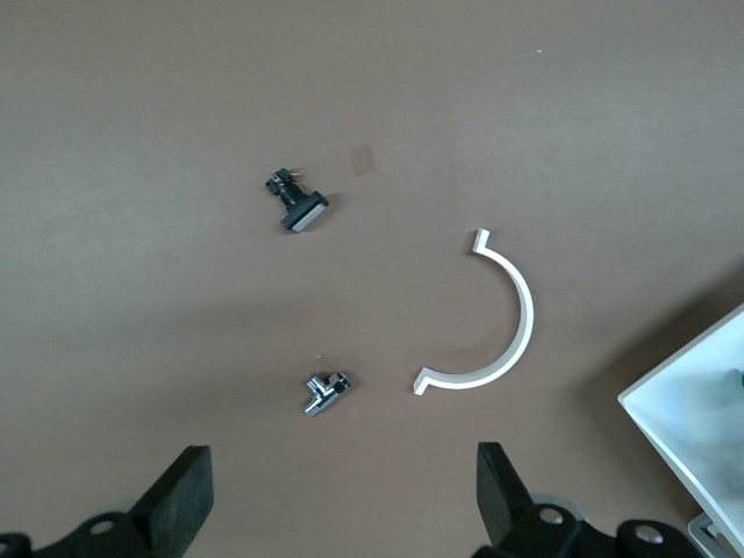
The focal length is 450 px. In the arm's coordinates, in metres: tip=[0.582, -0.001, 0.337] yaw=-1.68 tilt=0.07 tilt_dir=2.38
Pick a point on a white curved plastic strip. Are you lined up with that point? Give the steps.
White curved plastic strip: pixel (427, 378)
Going straight down, the gripper lands at: (379, 296)
Offset right in the image ≈ 0.052 m
Offset up in the image ≈ -0.090 m
Image right, in the arm's axes = (cos(yaw), sin(yaw)) = (cos(-1.68), sin(-1.68)) = (-0.109, -0.994)
Image up, in the arm's axes = (-sin(yaw), cos(yaw)) = (0.994, -0.109)
Move = offset right × image right + offset up × image up = 0.052 × (-0.109, -0.994) + (-0.090) × (0.994, -0.109) = (-0.095, -0.042) m
Target = tip + move = (0.582, -0.001) + (-0.095, -0.042) = (0.487, -0.043) m
Distance to move = √((-0.095)² + (-0.042)²) = 0.104 m
Lined up (within 0.02 m)? 0.104 ≥ 0.02, so no
